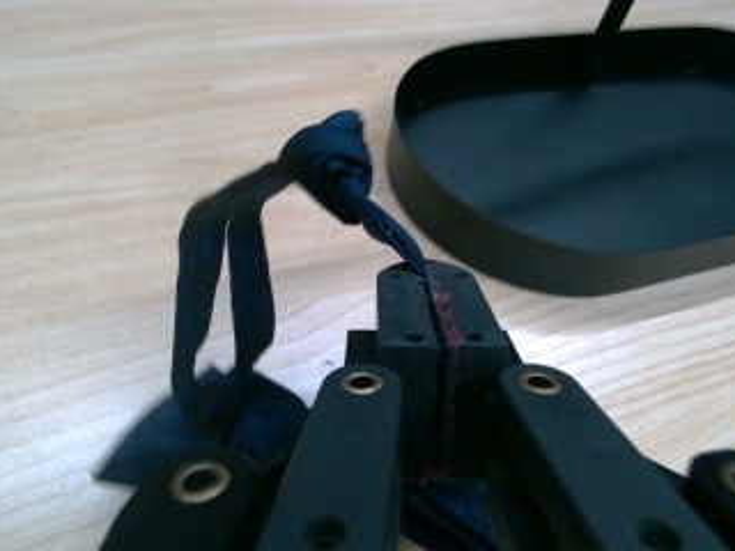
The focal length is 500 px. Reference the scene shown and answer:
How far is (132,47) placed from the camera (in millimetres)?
286

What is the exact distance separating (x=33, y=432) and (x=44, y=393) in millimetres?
13

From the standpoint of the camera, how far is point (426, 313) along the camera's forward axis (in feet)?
0.30

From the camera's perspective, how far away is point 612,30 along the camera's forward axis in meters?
0.28

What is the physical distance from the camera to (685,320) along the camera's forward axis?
0.677 feet

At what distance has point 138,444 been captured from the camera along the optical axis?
15.0 cm

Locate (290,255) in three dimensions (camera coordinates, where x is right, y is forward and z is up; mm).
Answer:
(-31, 205, 8)

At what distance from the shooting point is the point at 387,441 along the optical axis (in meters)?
0.06

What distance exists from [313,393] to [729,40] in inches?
13.71

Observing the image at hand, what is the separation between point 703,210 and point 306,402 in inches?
8.76

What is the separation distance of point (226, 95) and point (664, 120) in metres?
0.26

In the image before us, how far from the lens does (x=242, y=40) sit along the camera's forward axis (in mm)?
303

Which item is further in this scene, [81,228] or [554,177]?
[554,177]

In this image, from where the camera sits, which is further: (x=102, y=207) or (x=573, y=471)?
(x=102, y=207)

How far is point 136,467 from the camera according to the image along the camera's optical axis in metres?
0.14

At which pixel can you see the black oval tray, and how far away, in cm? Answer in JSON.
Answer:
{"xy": [621, 173], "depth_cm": 26.1}

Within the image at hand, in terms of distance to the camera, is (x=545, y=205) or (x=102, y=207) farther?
(x=545, y=205)

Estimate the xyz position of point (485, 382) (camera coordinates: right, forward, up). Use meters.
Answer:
(0.019, 0.081, -0.017)

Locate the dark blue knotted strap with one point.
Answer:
(228,265)
